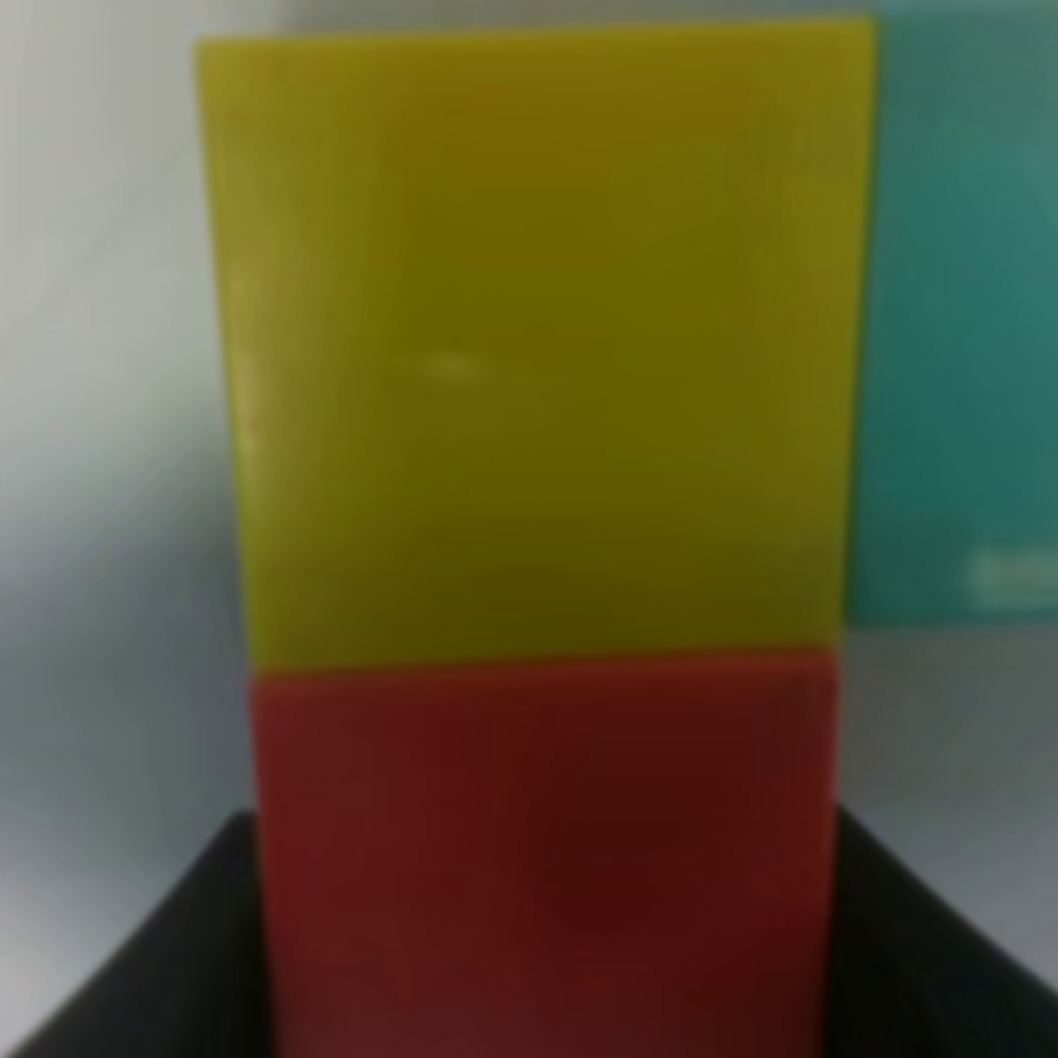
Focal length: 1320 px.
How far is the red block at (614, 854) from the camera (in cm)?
9.7
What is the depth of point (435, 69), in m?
0.082
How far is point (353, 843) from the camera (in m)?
0.097
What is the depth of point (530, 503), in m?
0.091
